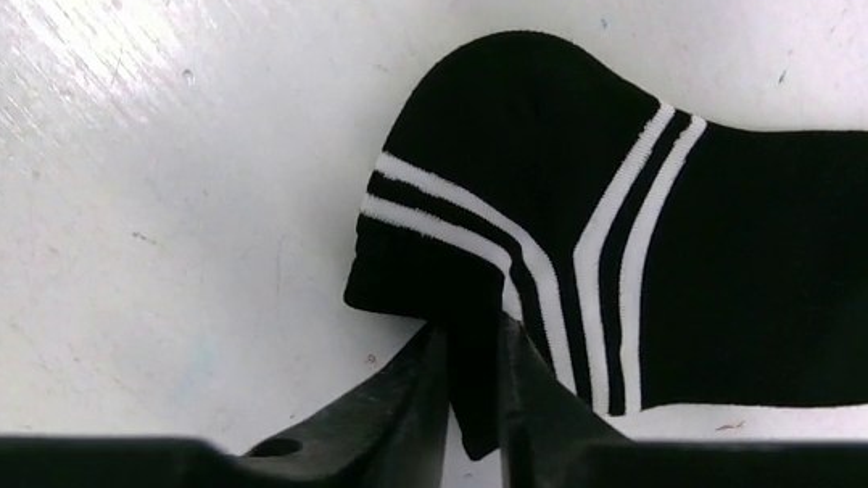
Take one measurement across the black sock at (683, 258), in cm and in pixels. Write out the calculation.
True size ≈ 7.6 cm
Endpoints: (644, 406), (719, 126)
Size in pixels = √((719 - 644)² + (406 - 126)²) = 290 px
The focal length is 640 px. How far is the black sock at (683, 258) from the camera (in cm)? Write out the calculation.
Distance = focal length · true size / size in pixels = 640 · 7.6 / 290 = 16.8 cm
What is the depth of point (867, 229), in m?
0.161
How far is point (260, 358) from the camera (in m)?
0.143
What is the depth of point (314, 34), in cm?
12.2
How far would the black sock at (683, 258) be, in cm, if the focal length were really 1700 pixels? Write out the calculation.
Distance = focal length · true size / size in pixels = 1700 · 7.6 / 290 = 44.6 cm
